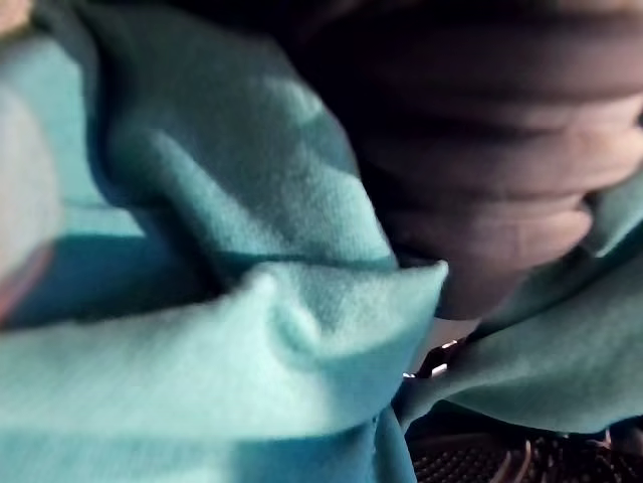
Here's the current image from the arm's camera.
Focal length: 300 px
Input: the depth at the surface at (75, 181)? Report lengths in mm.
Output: about 58 mm
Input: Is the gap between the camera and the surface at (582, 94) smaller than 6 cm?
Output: yes
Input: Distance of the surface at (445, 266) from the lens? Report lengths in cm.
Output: about 6.1 cm
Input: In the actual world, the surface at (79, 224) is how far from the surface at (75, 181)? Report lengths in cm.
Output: about 0.8 cm
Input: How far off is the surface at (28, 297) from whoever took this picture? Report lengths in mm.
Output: about 49 mm
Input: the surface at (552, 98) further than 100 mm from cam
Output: no
